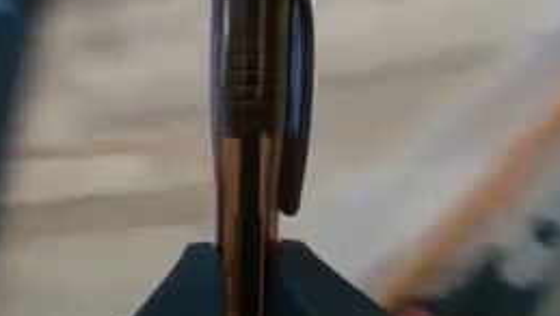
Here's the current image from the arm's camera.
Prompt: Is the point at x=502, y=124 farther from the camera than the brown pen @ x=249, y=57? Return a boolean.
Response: true

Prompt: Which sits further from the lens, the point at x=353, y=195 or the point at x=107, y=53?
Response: the point at x=107, y=53

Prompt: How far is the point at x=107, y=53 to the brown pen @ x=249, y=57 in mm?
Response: 416 mm

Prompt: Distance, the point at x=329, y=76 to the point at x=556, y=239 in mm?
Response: 138 mm

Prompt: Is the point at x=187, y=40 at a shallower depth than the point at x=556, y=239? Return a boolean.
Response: false

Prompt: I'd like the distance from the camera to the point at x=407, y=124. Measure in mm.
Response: 338 mm

